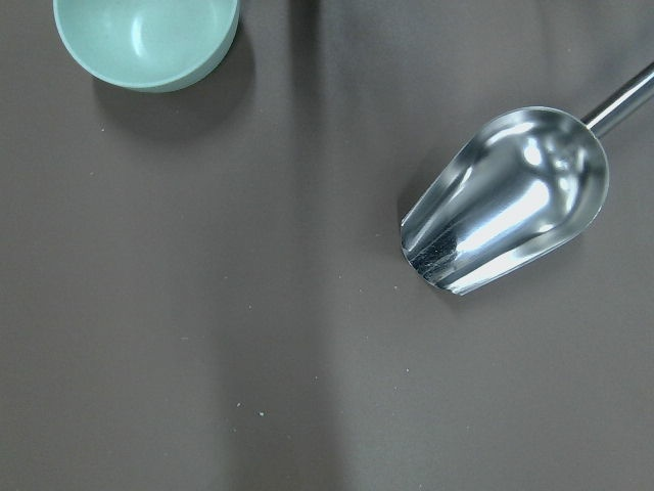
The spot at x=531, y=132 is at a depth of 33.4 cm.
From the lens, the spot at x=341, y=474 is about 36.2 cm away.
In camera coordinates, the metal scoop at x=506, y=198 has a depth of 33.9 cm.
The spot at x=531, y=132 and the metal scoop at x=506, y=198 sit about 5.0 cm from each other.
Between the spot at x=479, y=75 and the spot at x=411, y=170, the distance is 9.1 cm.
Relative to the camera, the spot at x=530, y=438 sits at a depth of 35.3 cm.
The spot at x=479, y=75 sits 36.8 cm from the camera.
